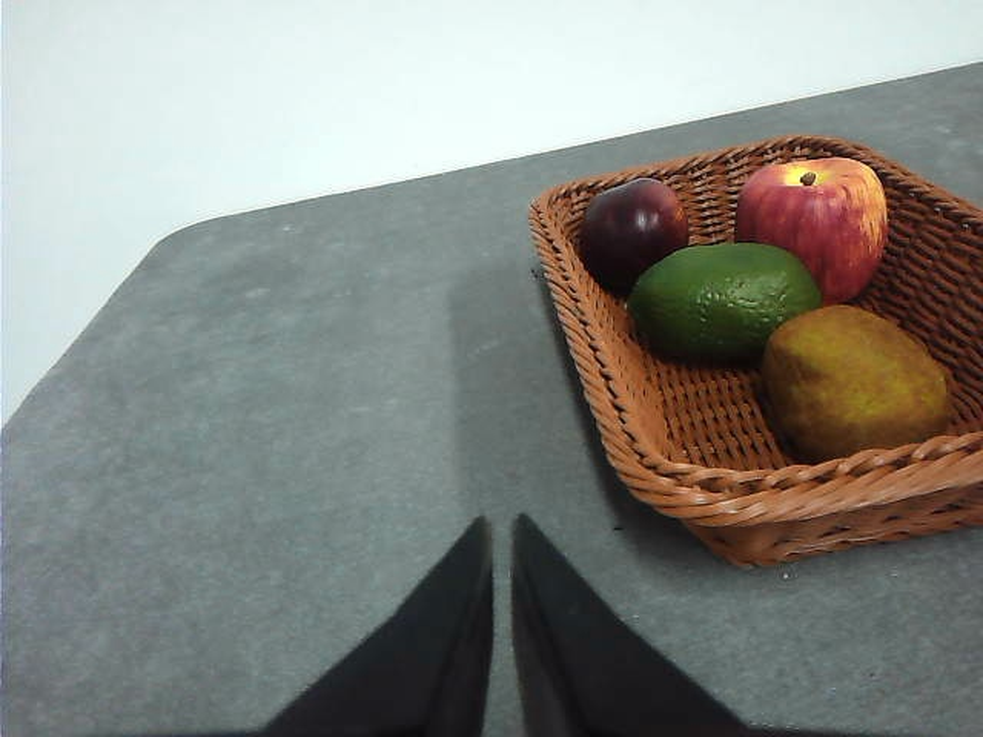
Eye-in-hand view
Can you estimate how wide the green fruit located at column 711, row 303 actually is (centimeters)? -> That'd be about 5.4cm.
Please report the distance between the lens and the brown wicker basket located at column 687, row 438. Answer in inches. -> Around 11.7in.
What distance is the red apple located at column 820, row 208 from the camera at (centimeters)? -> I'd say 32.6cm.
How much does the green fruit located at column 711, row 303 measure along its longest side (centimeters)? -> 8.5cm, roughly.
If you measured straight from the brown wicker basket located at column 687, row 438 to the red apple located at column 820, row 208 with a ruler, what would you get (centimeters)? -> Straight line: 12.8cm.
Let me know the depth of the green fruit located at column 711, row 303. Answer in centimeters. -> It's 30.9cm away.
